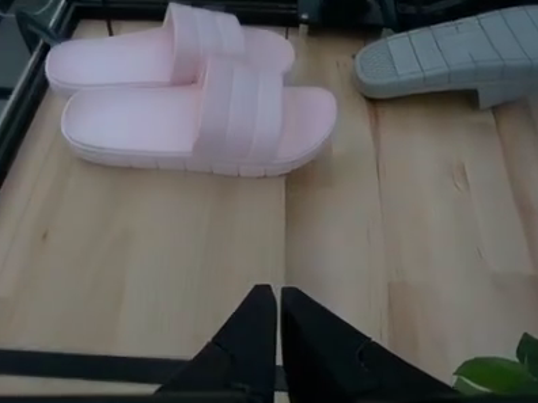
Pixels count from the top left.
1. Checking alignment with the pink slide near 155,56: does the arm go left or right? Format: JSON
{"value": "left"}
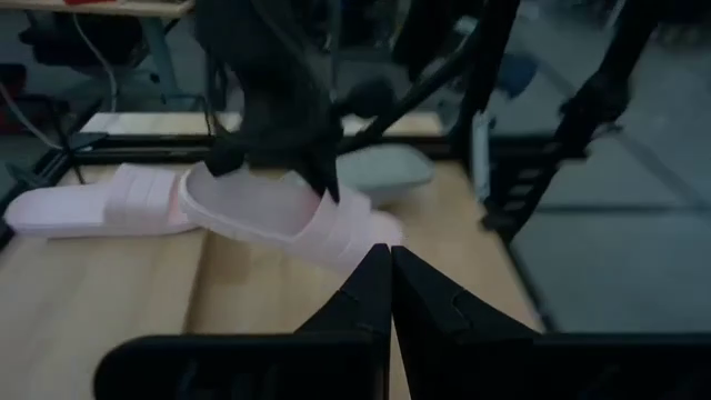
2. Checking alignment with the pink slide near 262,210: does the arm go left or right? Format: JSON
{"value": "left"}
